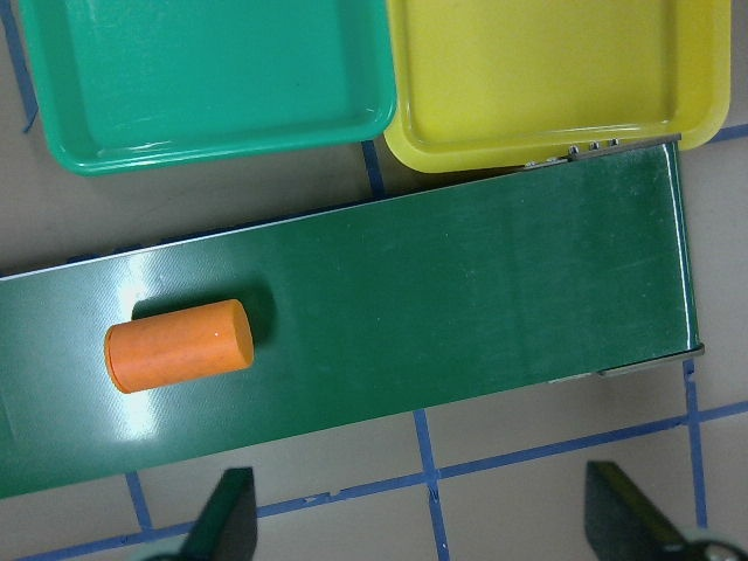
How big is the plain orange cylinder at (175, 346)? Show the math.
True span ≈ 8.7 cm
Edges: (107, 362), (249, 331)
Span in the image = sqrt((249 - 107)^2 + (362 - 331)^2) = 145 px
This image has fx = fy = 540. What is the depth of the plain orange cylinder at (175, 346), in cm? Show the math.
Distance from the camera = focal length * true span / span in the image = 540 * 8.7 / 145 = 32.4 cm
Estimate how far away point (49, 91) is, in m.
0.38
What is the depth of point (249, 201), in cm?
42.3
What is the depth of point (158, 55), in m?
0.40
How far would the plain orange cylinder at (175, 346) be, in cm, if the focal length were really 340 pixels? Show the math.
Distance from the camera = focal length * true span / span in the image = 340 * 8.7 / 145 = 20.4 cm
